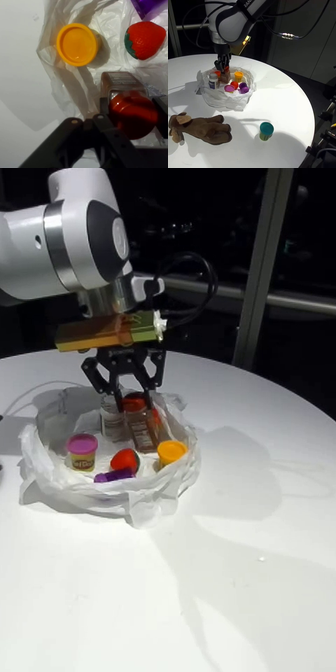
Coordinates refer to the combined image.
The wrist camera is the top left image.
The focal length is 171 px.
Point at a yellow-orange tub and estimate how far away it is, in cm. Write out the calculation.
Location: (77, 45)
Endpoints: (57, 35), (96, 54)
Size in the image = sqrt((96 - 57)^2 + (54 - 35)^2) = 43 px
Physical size: about 5.2 cm
Depth = focal length * physical size / size in the image = 171 * 5.2 / 43 = 20.7 cm
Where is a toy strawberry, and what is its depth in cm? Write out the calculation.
Location: (145, 40)
Endpoints: (131, 55), (155, 23)
Size in the image = sqrt((155 - 131)^2 + (55 - 23)^2) = 40 px
Physical size: about 4.6 cm
Depth = focal length * physical size / size in the image = 171 * 4.6 / 40 = 19.7 cm
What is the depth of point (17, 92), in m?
0.321
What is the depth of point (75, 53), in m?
0.211
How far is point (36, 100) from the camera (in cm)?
31.7
